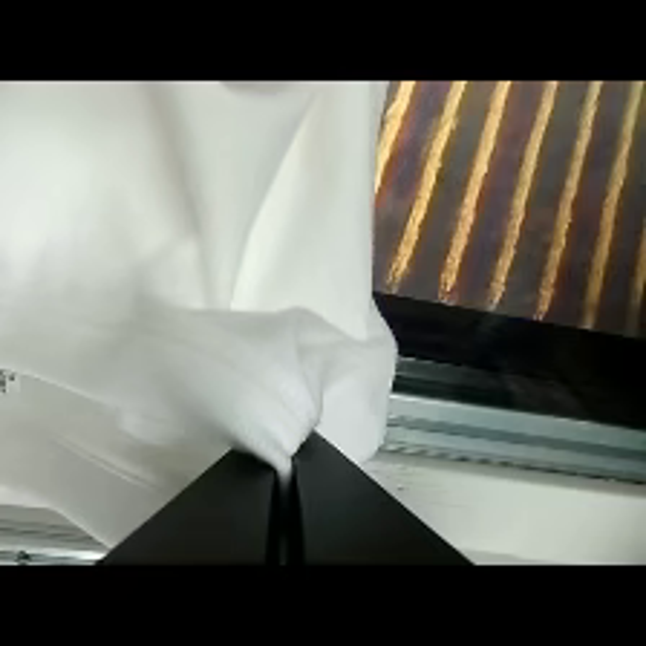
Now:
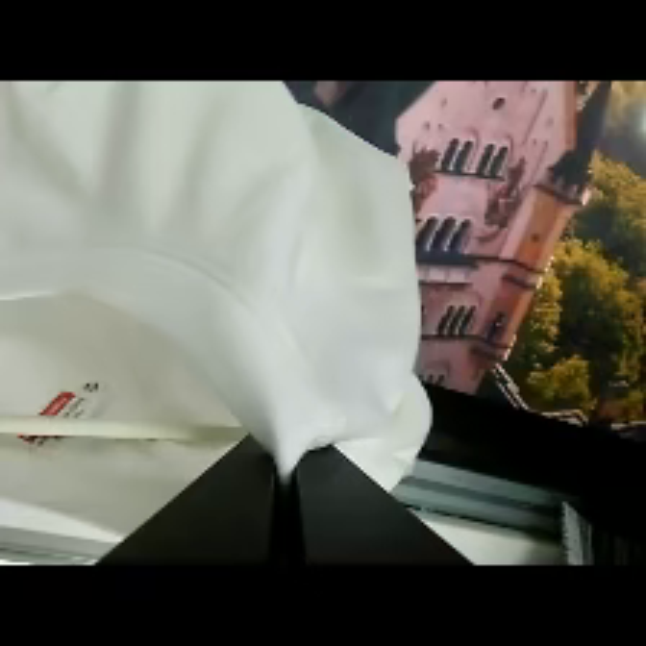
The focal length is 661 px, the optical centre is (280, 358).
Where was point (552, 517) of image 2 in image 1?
out of view
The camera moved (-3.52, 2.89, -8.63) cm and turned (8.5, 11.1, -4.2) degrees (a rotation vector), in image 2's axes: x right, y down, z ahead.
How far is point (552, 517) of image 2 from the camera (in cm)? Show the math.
In image 1: out of view, so can't triangulate
Depth by eye: about 55.2 cm
